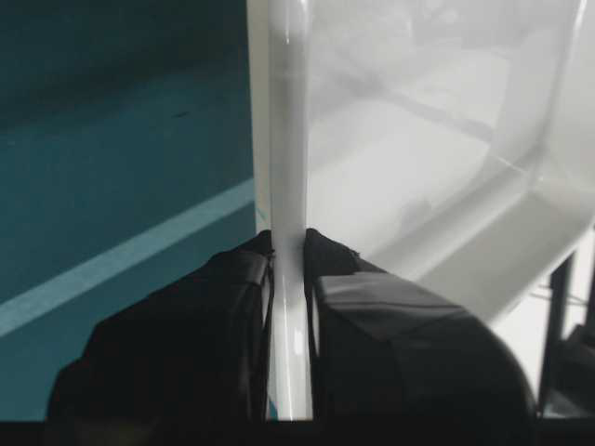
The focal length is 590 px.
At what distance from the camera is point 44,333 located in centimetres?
22.2

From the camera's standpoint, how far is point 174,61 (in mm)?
222

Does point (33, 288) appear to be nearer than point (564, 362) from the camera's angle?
Yes

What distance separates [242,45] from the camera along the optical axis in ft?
0.786

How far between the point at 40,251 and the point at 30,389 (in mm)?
57

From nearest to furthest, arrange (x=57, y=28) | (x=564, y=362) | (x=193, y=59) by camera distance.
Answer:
(x=57, y=28) → (x=193, y=59) → (x=564, y=362)

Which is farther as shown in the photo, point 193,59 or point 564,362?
point 564,362

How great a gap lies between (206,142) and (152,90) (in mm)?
33

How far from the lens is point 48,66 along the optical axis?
0.194m

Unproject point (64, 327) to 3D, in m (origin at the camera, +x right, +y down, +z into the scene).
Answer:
(-0.085, 0.042, 0.227)

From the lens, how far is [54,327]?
224mm

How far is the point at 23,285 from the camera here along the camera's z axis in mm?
211

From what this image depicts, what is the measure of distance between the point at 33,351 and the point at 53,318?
0.57 inches

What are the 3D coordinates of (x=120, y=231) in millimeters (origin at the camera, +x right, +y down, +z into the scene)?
(-65, 5, 230)

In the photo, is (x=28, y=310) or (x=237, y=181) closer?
(x=28, y=310)

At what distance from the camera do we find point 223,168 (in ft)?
0.829

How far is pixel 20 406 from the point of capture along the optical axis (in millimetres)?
226

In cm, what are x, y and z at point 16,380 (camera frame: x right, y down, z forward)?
(-10.1, 6.0, 22.1)

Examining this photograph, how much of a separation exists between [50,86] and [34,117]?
0.45 inches

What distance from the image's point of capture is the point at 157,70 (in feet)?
0.719

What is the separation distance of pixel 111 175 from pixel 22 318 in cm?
6.1

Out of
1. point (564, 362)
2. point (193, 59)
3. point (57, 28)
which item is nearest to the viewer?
point (57, 28)
